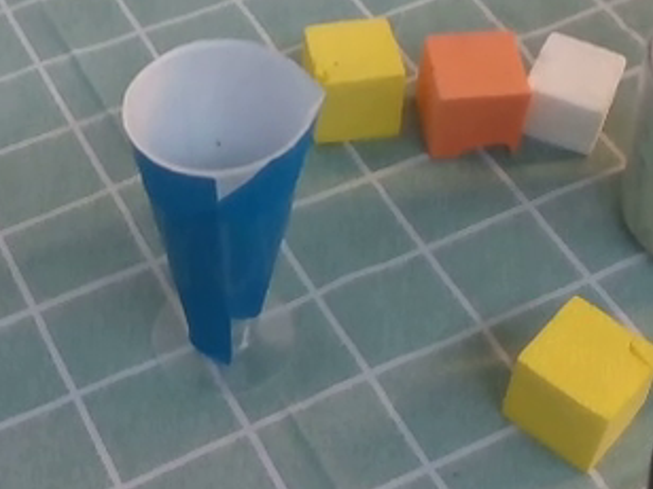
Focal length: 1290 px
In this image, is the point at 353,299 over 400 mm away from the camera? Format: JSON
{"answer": true}
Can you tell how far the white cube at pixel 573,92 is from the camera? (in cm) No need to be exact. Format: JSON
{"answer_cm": 51}
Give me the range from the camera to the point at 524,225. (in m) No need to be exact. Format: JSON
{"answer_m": 0.50}
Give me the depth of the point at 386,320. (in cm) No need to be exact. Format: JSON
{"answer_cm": 47}
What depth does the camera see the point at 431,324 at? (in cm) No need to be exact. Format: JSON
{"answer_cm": 47}
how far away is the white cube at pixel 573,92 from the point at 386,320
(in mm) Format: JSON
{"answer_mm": 121}
